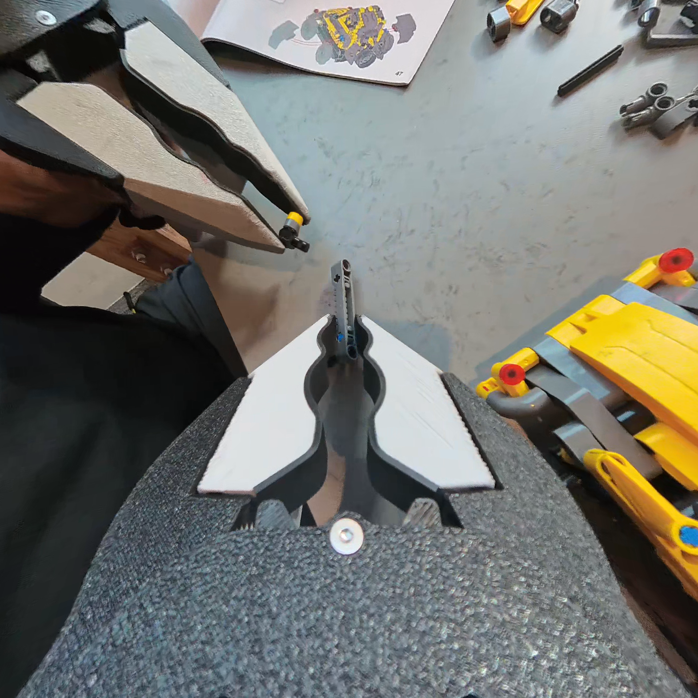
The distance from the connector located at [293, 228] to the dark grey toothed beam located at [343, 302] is 4.2 centimetres.
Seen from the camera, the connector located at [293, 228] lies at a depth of 13.9 centimetres.
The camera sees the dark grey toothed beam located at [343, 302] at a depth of 14.5 centimetres.
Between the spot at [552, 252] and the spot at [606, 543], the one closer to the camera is the spot at [606, 543].
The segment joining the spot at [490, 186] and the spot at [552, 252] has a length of 4.7 centimetres.
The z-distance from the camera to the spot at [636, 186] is 13.3 centimetres.
